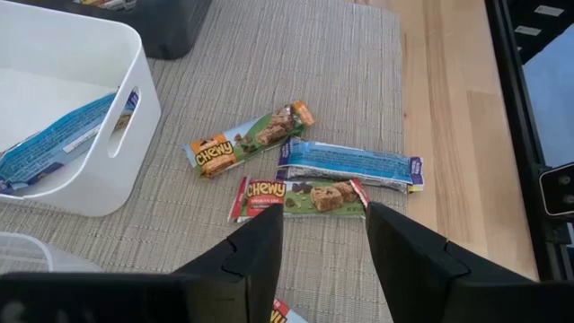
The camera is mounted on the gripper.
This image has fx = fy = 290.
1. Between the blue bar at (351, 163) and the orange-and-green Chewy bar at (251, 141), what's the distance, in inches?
Estimated: 3.5in.
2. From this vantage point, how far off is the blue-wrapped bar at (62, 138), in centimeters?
Roughly 23.1cm from the viewpoint.
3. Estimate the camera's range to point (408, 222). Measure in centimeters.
About 8.4cm.
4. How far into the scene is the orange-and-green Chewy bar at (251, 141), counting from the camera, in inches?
Somewhere near 10.0in.
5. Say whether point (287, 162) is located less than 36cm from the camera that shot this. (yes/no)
Yes.
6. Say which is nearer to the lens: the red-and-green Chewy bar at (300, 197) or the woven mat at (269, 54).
The red-and-green Chewy bar is the nearer one.
